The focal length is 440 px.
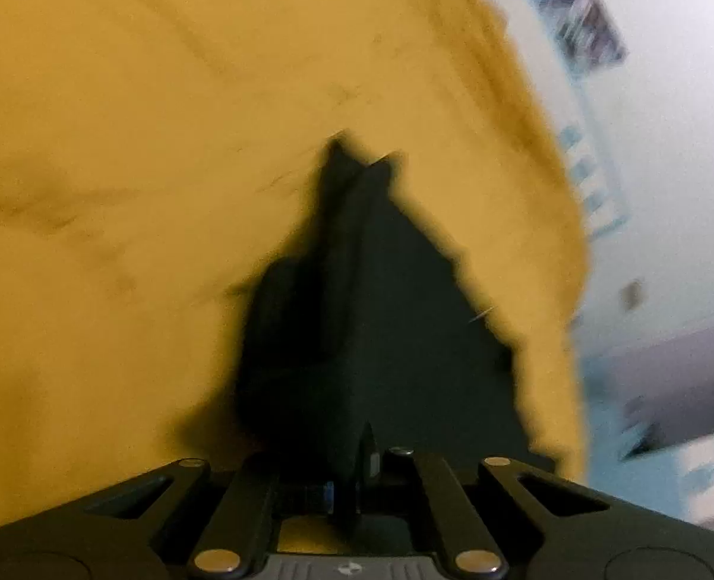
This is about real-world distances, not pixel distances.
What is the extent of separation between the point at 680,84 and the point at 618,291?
3.690 ft

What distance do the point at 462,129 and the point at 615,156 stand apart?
1289mm

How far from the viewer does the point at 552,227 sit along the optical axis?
5.069 feet

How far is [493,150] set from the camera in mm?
1195

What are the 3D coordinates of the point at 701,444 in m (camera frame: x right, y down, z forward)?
(1.521, 0.635, 1.424)

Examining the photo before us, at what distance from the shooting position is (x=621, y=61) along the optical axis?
1498mm

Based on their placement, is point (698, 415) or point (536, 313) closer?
point (536, 313)

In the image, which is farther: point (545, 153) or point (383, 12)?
point (545, 153)

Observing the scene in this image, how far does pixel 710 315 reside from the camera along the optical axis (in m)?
1.91

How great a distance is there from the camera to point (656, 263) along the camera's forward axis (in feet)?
6.26

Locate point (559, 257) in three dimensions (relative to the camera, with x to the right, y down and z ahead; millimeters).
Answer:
(763, -135, 1552)

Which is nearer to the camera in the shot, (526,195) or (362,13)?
(362,13)

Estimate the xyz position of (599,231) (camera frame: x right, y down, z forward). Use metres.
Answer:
(1.174, -0.303, 1.918)

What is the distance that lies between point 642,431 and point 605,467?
462 mm

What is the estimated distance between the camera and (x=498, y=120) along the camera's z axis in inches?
55.64

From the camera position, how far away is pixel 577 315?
2.18m

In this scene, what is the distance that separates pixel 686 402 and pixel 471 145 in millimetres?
1944

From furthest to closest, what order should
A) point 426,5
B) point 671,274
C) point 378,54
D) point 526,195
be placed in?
1. point 671,274
2. point 526,195
3. point 426,5
4. point 378,54

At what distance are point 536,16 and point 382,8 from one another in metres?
1.31

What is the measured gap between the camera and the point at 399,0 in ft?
2.68

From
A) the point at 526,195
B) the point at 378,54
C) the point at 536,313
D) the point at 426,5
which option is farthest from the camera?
the point at 526,195

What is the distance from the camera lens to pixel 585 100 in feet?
5.38

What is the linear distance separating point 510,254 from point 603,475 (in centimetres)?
148.1
